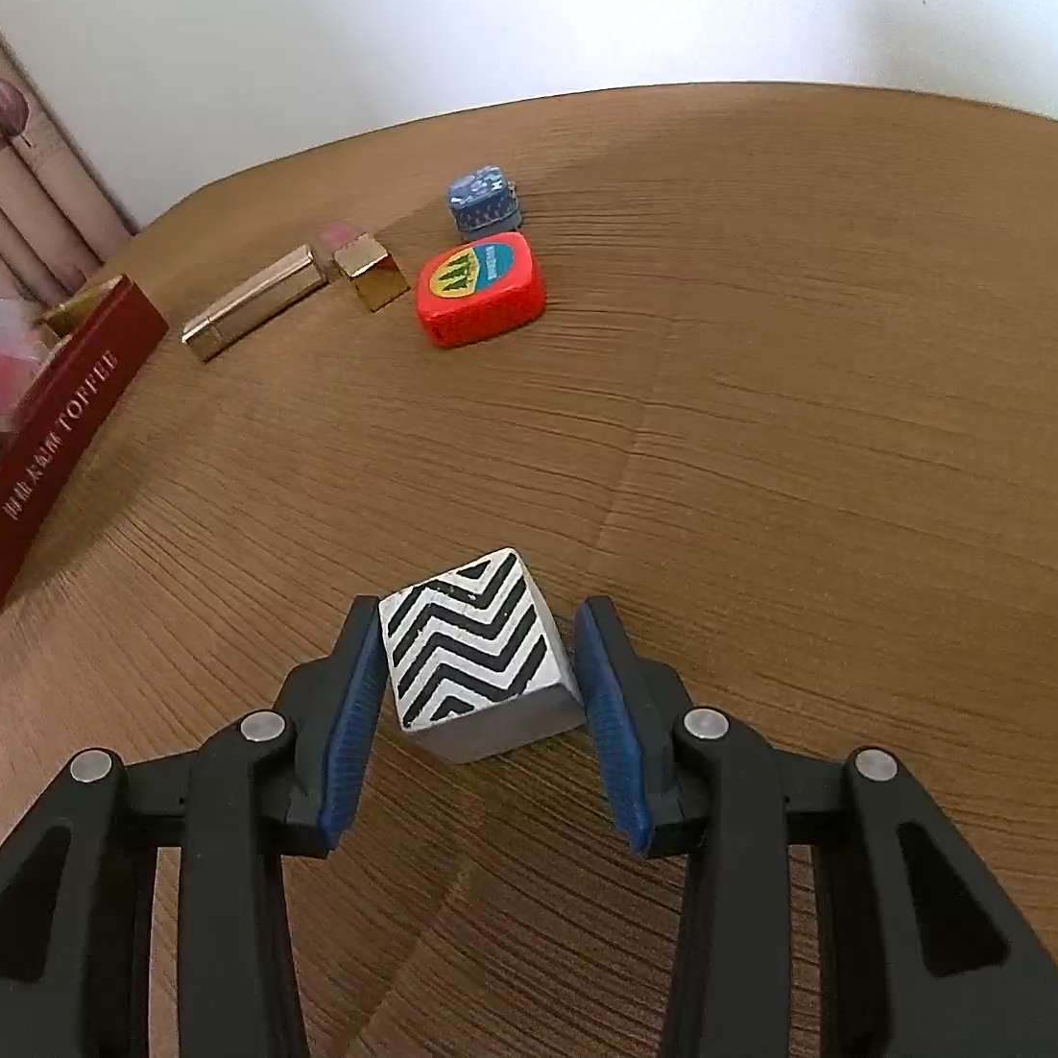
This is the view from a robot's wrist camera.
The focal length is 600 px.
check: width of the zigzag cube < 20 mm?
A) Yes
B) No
B
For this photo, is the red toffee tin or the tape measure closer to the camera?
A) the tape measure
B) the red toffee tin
A
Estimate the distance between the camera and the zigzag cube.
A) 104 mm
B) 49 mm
A
